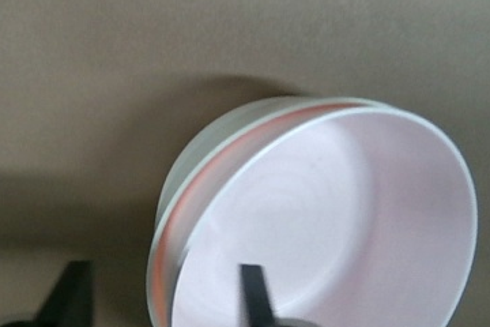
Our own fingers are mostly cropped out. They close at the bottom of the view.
**Checking: how far is the pink bowl at [343, 217] from my camera right now, in centimeters? No need to be exact.**
21 centimetres

**In which lateral direction, left or right, does the pink bowl at [343, 217] sit relative to the gripper?**
right

**Give the distance from the end effector fingertips to the white bowl at [164, 222]. [centimeters] No need to be exact.**
3 centimetres

